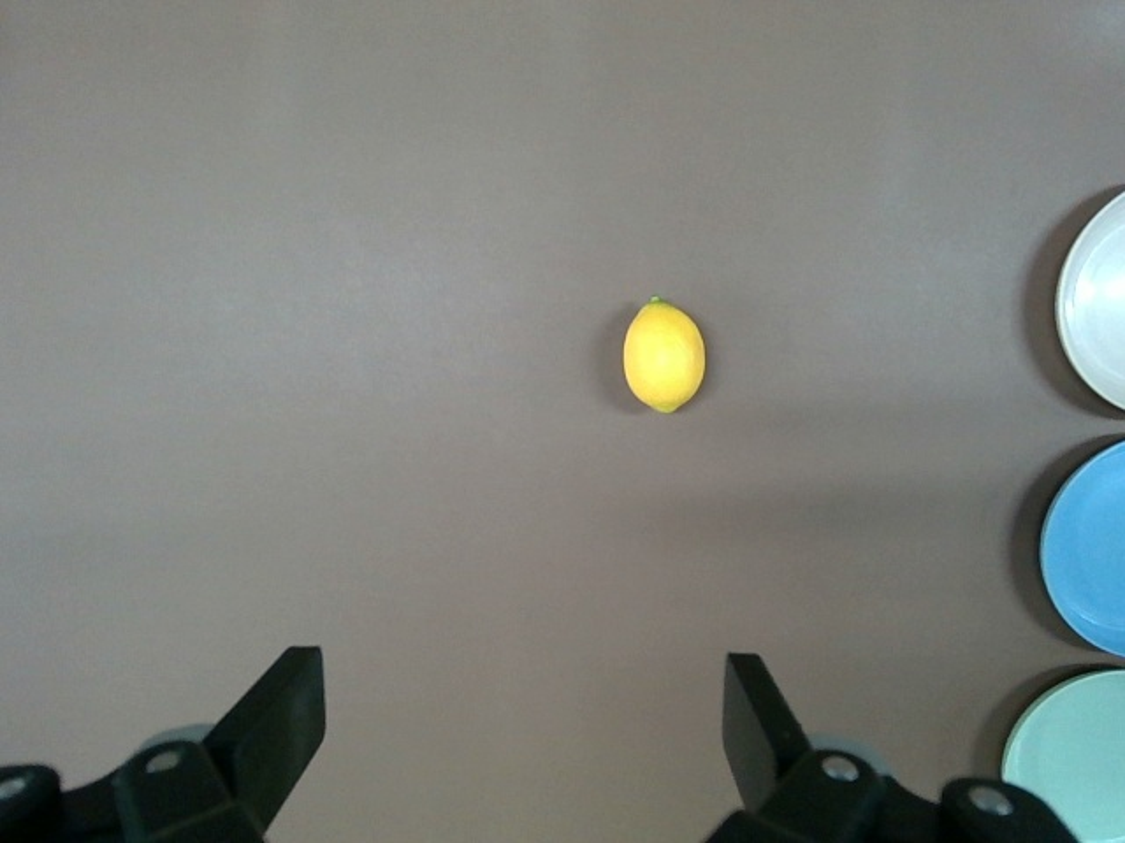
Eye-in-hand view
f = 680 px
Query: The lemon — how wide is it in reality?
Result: Something like 6.9 cm.
